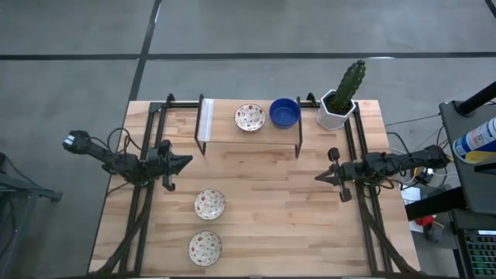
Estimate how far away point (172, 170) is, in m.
0.81
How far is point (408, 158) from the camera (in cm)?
85.8
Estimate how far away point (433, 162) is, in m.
0.89
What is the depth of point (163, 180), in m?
0.78
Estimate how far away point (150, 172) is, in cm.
81.7
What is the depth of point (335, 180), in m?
0.84
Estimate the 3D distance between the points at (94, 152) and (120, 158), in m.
0.15
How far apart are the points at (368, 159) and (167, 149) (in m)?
0.68
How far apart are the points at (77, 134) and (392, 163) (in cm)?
112.9
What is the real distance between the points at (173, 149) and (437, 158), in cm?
94.1
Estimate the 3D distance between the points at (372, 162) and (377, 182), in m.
0.18
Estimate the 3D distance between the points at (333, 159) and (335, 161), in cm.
1.1
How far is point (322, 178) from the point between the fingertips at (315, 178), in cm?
2.4
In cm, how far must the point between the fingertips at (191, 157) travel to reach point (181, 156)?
3.4
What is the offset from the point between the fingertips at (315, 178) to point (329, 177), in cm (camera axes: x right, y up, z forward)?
4.7, 0.5, -1.7
